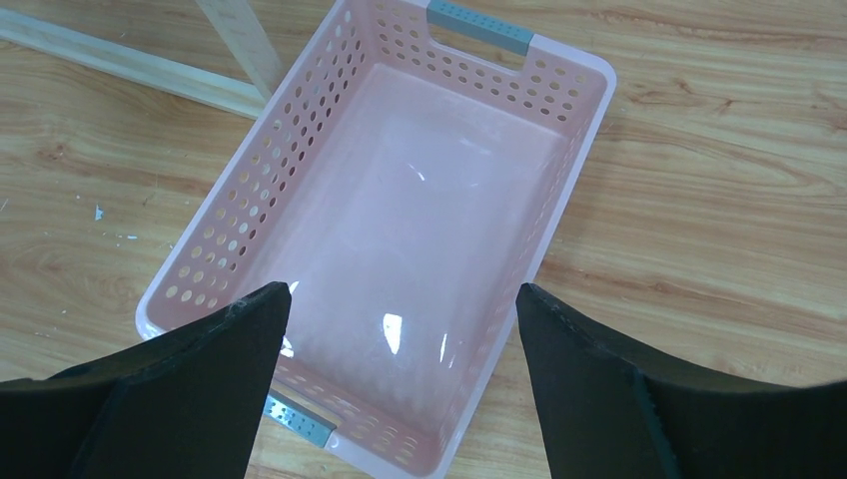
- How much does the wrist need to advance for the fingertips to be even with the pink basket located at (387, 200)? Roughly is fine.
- Roughly 17 centimeters.
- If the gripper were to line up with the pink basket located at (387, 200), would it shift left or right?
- Left.
